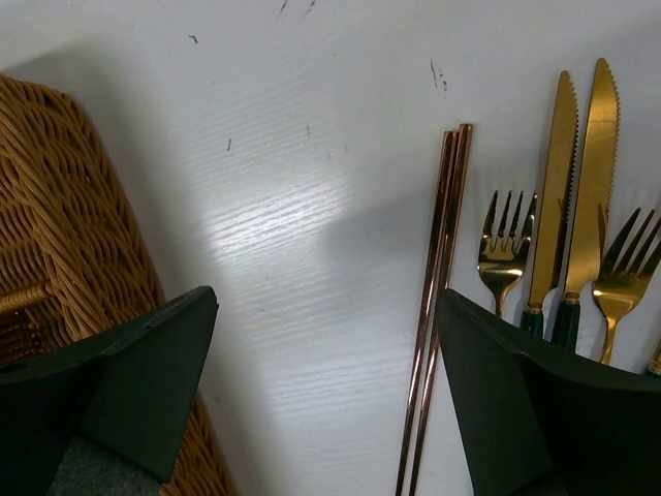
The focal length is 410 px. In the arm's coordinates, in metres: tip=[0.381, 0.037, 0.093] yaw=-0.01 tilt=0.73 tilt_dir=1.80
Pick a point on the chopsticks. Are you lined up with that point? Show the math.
Chopsticks: pixel (438, 280)
Where the gripper would land if it went straight down: (360, 256)
Gap right in the image ~ 0.042 m
Gap up in the image ~ -0.012 m
Image right, in the arm's axes = (cos(yaw), sin(yaw)) = (cos(-0.01), sin(-0.01)) = (1.000, -0.010)
Image up, in the arm's axes = (-sin(yaw), cos(yaw)) = (0.010, 1.000)
Move = gap right * image right + gap up * image up = 0.042 * (1.000, -0.010) + (-0.012) * (0.010, 1.000) = (0.042, -0.012) m
Target = tip + move = (0.381, 0.037) + (0.042, -0.012) = (0.423, 0.025) m
Distance to move = sqrt(0.042**2 + (-0.012)**2) = 0.044 m
Lined up (within 0.02 m)? 0.044 >= 0.02, so no
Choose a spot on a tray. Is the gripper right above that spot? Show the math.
Tray: pixel (61, 207)
Where the gripper would land if it went straight down: (360, 256)
Gap right in the image ~ -0.139 m
Gap up in the image ~ 0.030 m
Image right, in the arm's axes = (cos(yaw), sin(yaw)) = (cos(-0.01), sin(-0.01)) = (1.000, -0.010)
Image up, in the arm's axes = (-sin(yaw), cos(yaw)) = (0.010, 1.000)
Move = gap right * image right + gap up * image up = -0.139 * (1.000, -0.010) + 0.030 * (0.010, 1.000) = (-0.139, 0.031) m
Target = tip + move = (0.381, 0.037) + (-0.139, 0.031) = (0.242, 0.068) m
Distance to move = sqrt((-0.139)**2 + 0.031**2) = 0.142 m
Lined up (within 0.02 m)? 0.142 >= 0.02, so no
